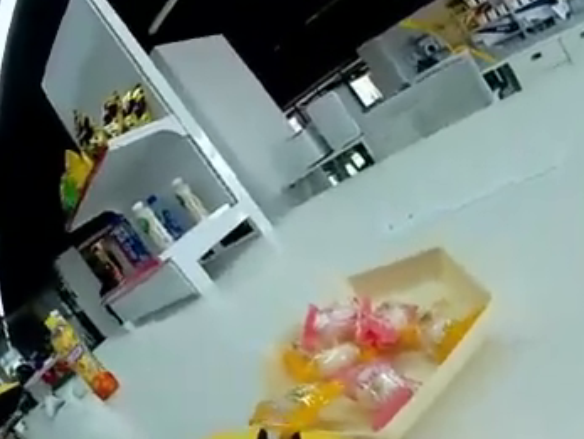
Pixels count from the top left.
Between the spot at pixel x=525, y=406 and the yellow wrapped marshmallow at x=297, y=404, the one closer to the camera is the spot at pixel x=525, y=406.
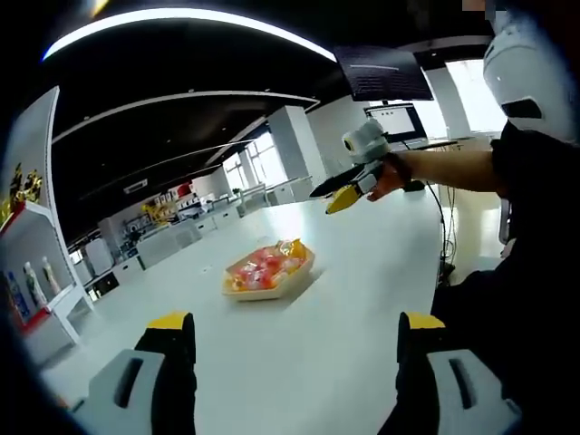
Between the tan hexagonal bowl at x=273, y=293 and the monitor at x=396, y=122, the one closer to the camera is the tan hexagonal bowl.
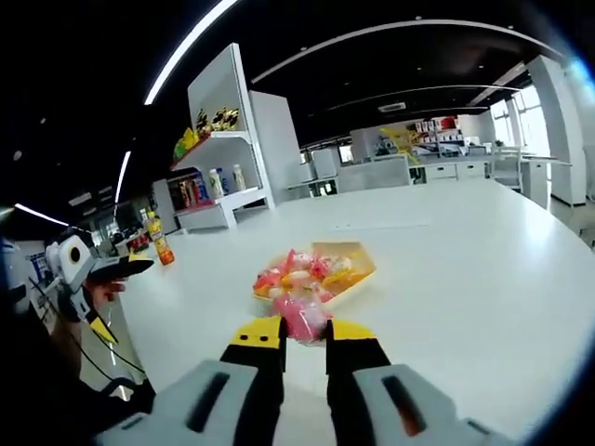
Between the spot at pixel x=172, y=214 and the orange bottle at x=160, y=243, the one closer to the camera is the orange bottle at x=160, y=243.
